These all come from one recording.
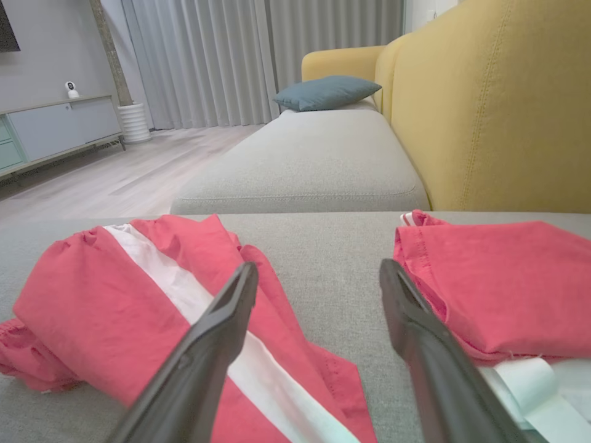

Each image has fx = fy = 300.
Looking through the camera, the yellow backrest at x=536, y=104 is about 417 millimetres away.
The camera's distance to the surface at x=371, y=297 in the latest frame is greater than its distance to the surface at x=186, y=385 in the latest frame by 180 millimetres.
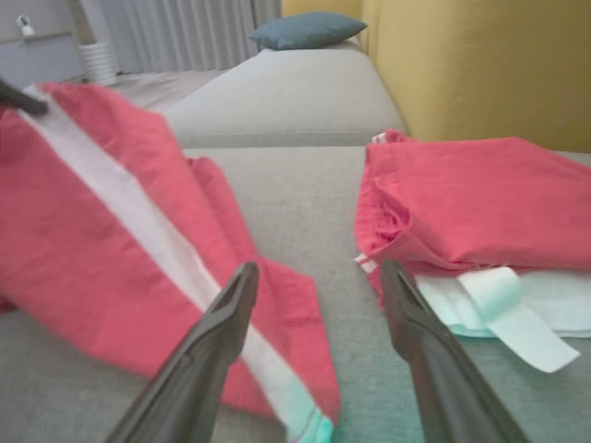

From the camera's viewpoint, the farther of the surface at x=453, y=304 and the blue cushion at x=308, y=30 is the blue cushion at x=308, y=30.
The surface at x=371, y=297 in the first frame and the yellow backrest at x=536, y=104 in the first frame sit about 403 millimetres from each other.
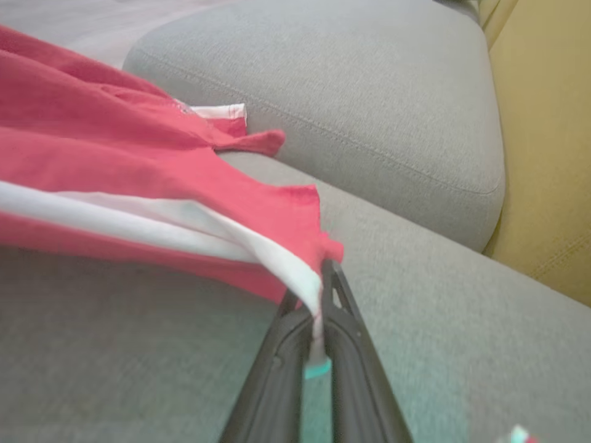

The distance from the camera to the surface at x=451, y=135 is 404 millimetres.
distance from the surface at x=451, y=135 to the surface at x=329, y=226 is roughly 299 millimetres
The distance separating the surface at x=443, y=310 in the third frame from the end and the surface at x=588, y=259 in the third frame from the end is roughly 123 millimetres.
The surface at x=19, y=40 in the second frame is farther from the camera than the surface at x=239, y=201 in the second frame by 1898 millimetres.
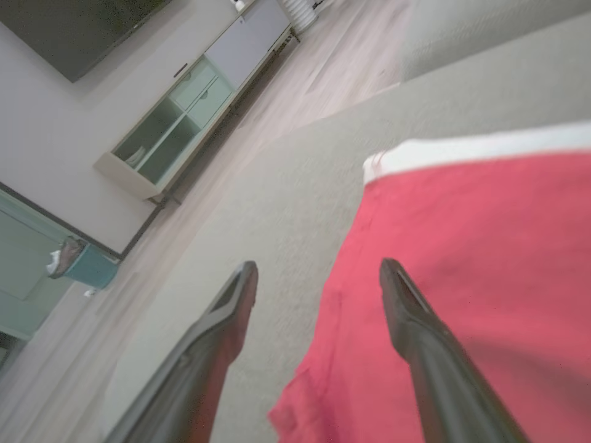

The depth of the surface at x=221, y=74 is 2283 millimetres.
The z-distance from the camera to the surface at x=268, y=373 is 191 millimetres.
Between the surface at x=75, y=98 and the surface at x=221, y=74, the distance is 946 millimetres.
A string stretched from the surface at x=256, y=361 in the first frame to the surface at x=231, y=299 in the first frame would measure 88 millimetres.
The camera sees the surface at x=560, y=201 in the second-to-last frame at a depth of 323 millimetres.
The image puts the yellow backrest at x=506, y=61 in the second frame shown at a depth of 416 millimetres.
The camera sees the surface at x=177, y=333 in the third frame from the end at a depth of 149 millimetres.
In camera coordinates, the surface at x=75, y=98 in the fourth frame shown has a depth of 2036 millimetres.
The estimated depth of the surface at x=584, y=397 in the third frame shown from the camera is 146 millimetres.
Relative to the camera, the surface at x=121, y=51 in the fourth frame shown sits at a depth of 2196 millimetres.
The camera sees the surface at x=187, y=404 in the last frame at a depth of 59 millimetres.
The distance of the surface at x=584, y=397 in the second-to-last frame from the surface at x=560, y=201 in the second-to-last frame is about 255 millimetres.
